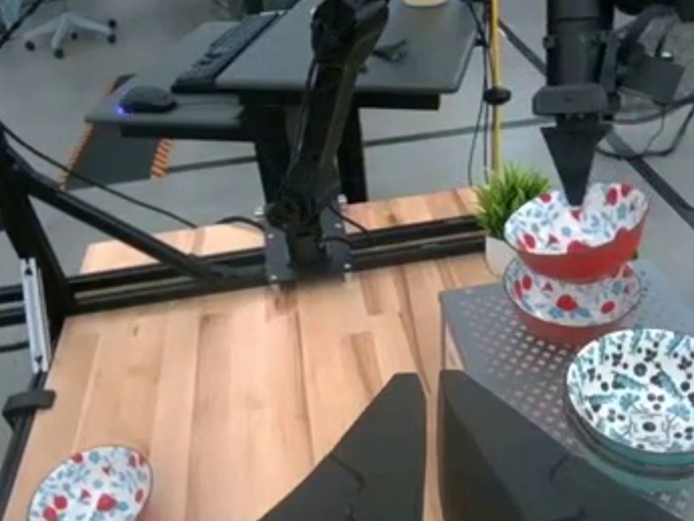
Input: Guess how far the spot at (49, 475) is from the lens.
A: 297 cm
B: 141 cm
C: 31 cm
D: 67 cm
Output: D
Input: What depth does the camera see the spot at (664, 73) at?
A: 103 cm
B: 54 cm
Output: B
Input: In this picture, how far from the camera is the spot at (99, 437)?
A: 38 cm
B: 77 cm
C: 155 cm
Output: B
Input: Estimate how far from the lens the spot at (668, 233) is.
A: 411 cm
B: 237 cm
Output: B
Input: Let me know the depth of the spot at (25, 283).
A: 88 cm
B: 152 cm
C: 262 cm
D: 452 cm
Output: A
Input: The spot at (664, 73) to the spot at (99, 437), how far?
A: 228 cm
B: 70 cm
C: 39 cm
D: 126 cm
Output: B
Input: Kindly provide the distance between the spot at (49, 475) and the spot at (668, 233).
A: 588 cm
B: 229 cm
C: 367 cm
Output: B
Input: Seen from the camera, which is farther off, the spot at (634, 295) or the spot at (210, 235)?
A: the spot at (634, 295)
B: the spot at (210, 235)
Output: B
